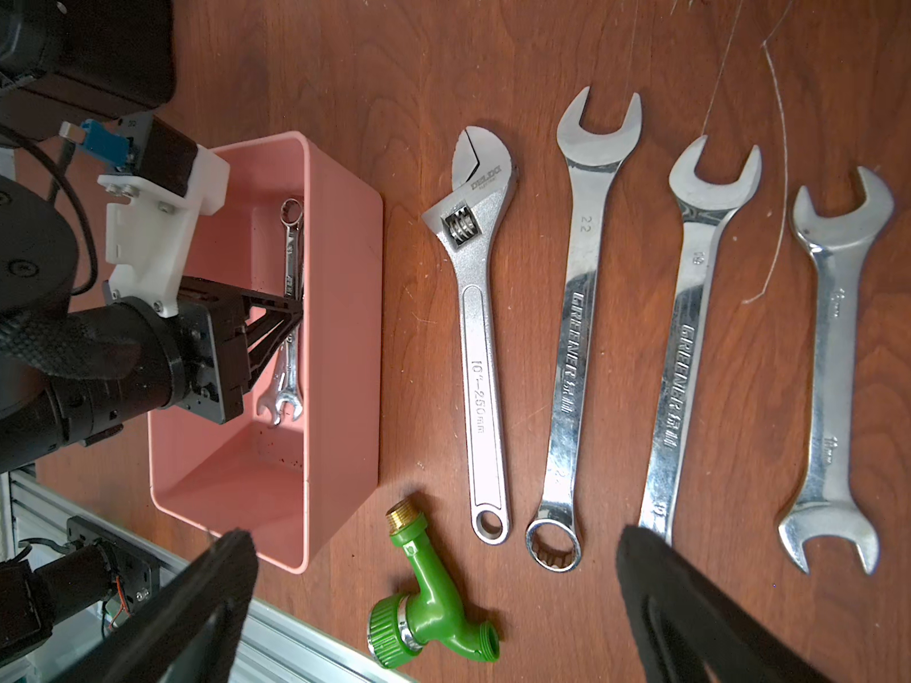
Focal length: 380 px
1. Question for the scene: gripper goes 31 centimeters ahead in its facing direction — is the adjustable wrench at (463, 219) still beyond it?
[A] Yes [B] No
B
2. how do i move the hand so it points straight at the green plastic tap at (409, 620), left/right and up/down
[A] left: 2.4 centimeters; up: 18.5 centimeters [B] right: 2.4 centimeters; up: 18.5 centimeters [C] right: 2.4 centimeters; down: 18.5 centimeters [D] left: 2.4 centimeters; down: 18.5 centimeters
D
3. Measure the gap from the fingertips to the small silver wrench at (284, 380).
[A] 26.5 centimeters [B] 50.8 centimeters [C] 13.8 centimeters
A
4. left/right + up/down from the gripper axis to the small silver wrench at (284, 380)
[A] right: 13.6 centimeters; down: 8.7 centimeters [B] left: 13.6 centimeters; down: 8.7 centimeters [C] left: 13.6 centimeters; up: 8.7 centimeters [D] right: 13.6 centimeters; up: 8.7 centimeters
B
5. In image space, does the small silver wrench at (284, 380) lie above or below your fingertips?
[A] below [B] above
B
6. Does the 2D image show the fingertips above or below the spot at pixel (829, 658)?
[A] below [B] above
B
